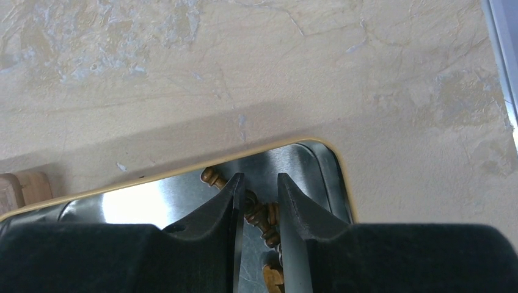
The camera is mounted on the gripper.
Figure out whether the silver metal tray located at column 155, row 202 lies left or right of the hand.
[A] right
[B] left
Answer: B
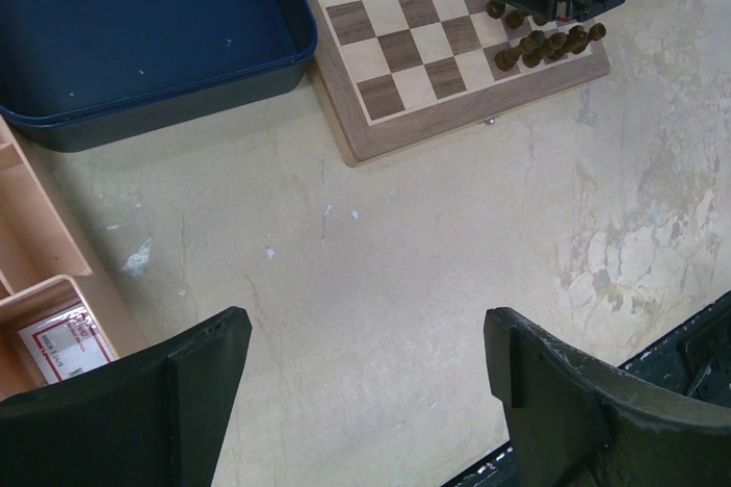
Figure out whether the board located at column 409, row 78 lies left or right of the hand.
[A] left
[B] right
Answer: B
